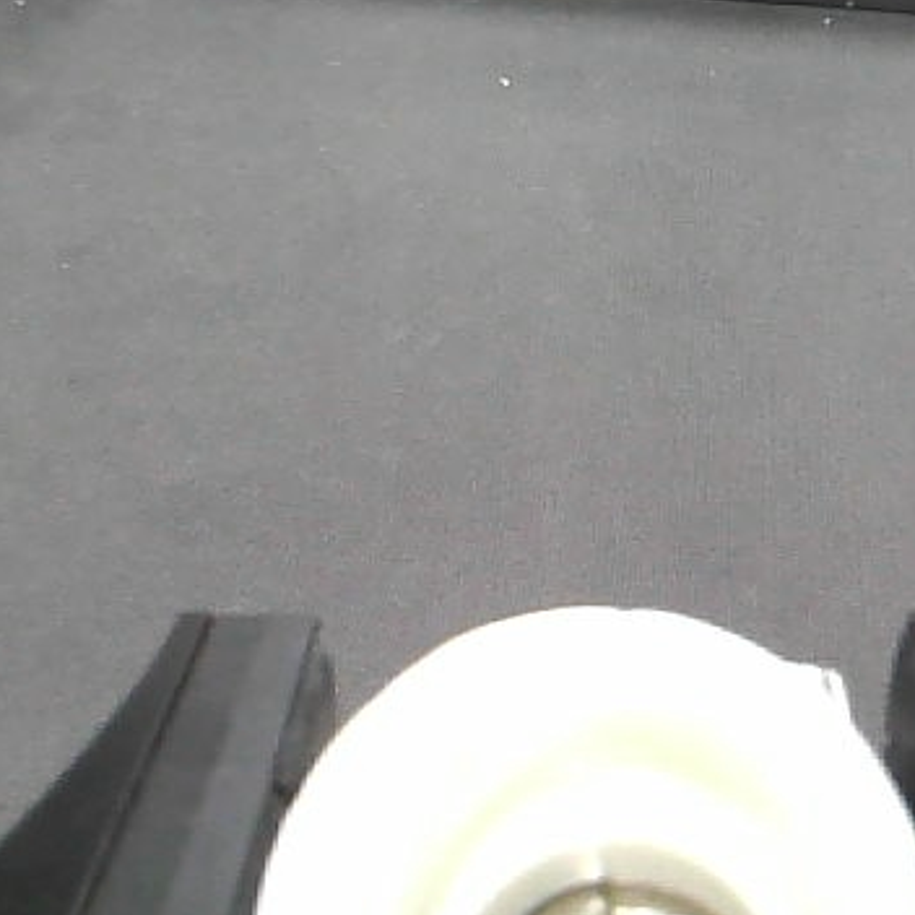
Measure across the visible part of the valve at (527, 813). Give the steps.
Physical span ≈ 4.3 cm
Edge pixels: (287, 813), (908, 813)
Span in the image = 908 - 287 = 621 px
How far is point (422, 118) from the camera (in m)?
0.748
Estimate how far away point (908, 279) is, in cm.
66.3
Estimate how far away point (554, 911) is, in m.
0.096
